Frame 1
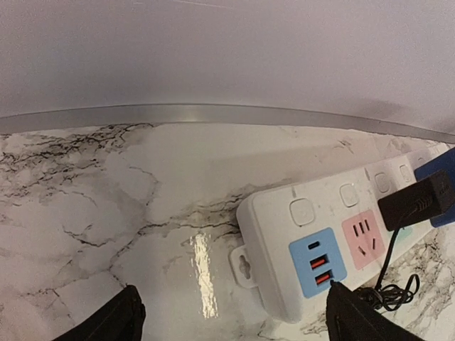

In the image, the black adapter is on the right.
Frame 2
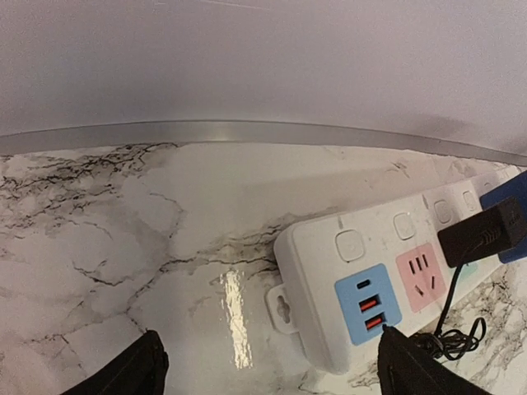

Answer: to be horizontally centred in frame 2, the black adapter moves left.
